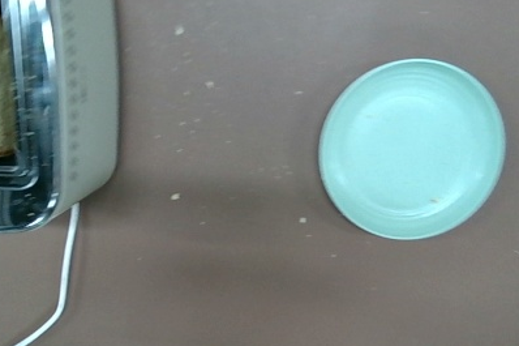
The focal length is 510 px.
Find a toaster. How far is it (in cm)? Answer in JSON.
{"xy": [88, 68], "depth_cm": 45.0}
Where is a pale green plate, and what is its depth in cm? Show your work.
Location: (412, 148)
Edge pixels: (318, 149), (505, 149)
Size in pixels = 505 - 318 = 187 px
Physical size ≈ 20.3 cm
Distance from the camera = focal length × physical size / size in pixels = 510 × 20.3 / 187 = 55.4 cm
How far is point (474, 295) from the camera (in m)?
0.61
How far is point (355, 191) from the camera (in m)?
0.58
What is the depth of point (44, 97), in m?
0.39
